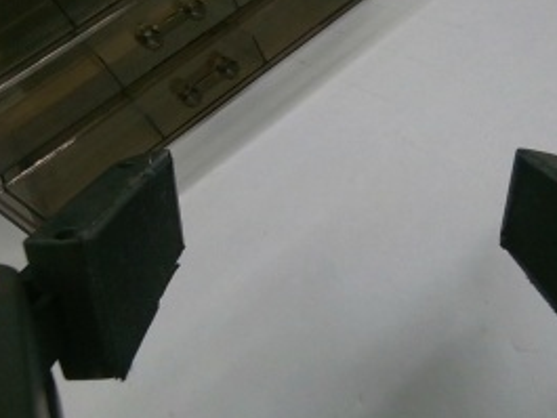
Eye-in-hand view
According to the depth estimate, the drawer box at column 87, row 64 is 215 mm from the camera.
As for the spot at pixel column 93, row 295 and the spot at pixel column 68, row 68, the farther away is the spot at pixel column 68, row 68.
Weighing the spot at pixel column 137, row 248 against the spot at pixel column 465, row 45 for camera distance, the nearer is the spot at pixel column 137, row 248.
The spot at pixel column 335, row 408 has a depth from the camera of 133 mm.
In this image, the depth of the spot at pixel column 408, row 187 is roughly 172 mm.
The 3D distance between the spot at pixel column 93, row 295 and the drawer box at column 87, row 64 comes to 171 mm.
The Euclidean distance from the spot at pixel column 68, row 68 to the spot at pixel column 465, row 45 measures 184 mm.
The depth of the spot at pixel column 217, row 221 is 202 mm.
